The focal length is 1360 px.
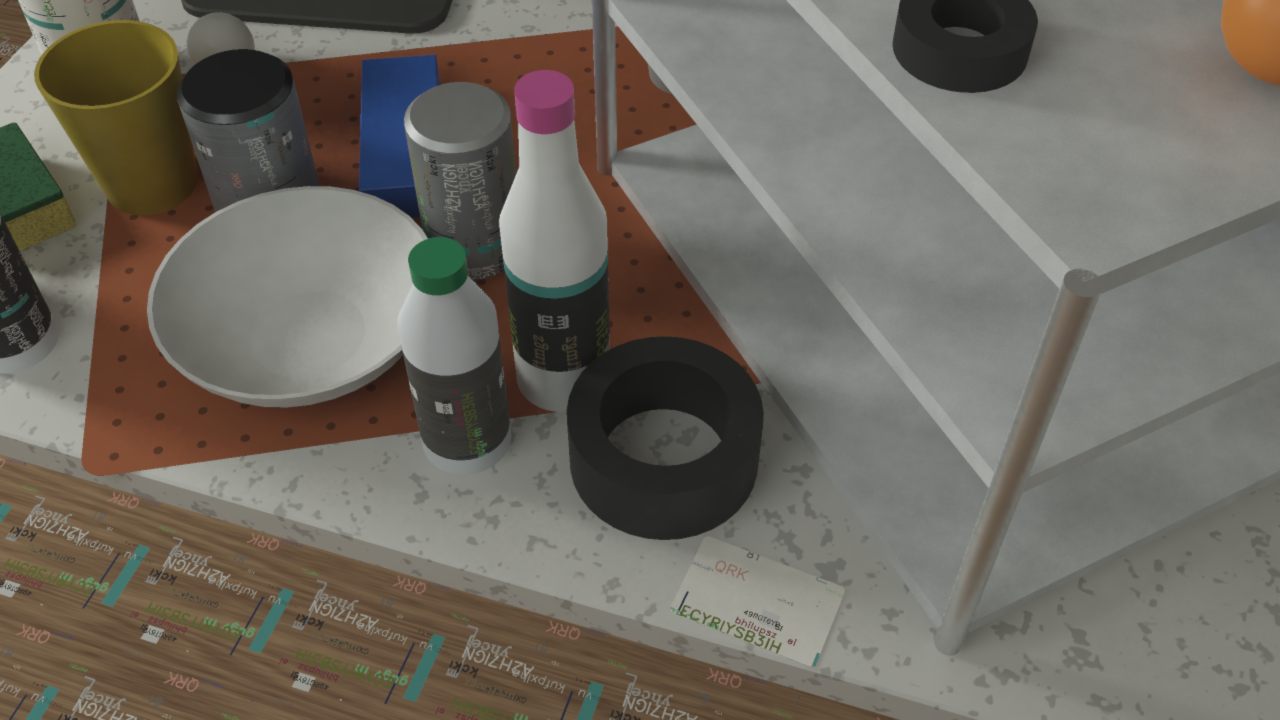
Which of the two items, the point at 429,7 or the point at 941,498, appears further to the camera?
the point at 429,7

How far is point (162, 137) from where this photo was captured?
907 millimetres

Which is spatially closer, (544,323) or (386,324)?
(544,323)

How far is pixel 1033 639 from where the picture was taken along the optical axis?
0.747 metres

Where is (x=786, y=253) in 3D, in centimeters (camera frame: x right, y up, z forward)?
(9.9, 7.2, 91.4)

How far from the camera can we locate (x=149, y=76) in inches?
37.23

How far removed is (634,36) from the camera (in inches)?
33.32

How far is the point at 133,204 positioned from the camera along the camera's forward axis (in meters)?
0.945

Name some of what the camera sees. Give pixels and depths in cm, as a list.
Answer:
- bottle [453,361]: 73.3 cm

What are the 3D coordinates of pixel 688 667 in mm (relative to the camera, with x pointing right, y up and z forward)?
(63, -399, 1759)

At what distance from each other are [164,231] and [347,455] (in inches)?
9.62

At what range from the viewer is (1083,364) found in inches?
26.50

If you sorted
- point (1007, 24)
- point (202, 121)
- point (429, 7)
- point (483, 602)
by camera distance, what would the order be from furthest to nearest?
point (483, 602) → point (429, 7) → point (202, 121) → point (1007, 24)

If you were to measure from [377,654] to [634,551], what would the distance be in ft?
3.545

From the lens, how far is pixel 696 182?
0.958 meters

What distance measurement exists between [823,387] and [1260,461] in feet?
0.856

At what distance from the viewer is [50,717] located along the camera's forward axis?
1.715 metres

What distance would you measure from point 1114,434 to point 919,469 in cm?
17.1
